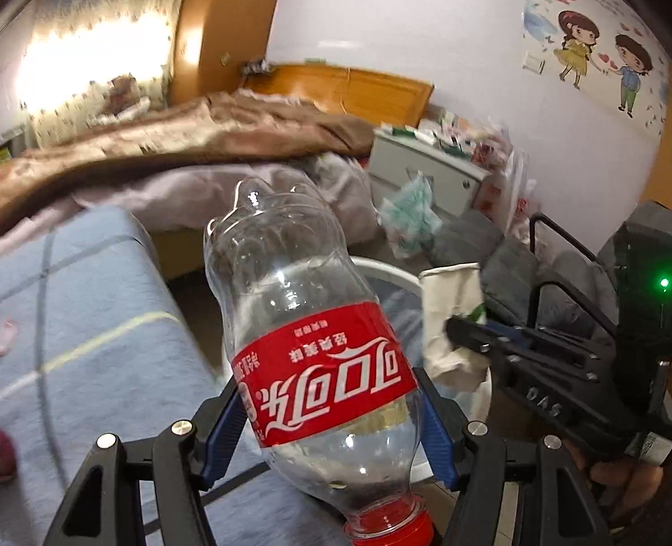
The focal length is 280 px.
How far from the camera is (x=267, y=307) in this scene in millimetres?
95

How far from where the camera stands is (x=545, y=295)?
1.391ft

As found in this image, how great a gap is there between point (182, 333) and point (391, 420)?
0.664 feet

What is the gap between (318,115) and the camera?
3.723 ft

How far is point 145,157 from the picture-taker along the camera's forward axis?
47.7cm

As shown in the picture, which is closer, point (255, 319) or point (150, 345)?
point (255, 319)

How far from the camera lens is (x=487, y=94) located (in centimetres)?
91.1

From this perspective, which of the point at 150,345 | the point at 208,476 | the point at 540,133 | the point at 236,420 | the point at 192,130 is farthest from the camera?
the point at 192,130

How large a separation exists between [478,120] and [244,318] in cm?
118.1

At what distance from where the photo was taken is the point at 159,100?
1781mm

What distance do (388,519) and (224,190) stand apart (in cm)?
65.7

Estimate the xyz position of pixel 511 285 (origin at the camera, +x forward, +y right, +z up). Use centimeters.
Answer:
(48.8, 35.6, -1.8)

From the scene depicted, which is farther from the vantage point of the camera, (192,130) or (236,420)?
(192,130)

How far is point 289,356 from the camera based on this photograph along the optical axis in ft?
0.275

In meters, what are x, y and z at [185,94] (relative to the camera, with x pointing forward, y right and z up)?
(1.632, -1.155, 1.442)

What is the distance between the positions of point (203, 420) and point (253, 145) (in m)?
0.865

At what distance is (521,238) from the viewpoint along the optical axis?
895mm

